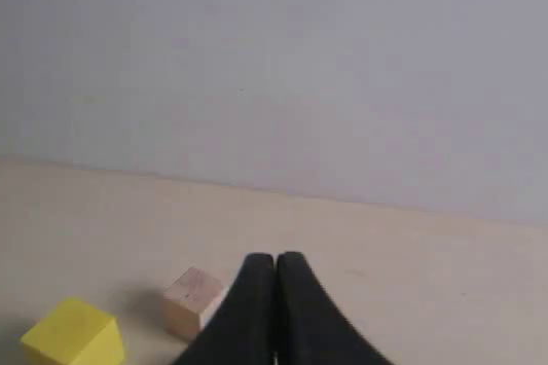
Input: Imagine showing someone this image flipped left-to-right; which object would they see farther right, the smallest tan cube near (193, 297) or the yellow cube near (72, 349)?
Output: The yellow cube
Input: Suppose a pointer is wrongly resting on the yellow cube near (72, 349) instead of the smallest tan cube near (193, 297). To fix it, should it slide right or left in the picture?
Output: Right
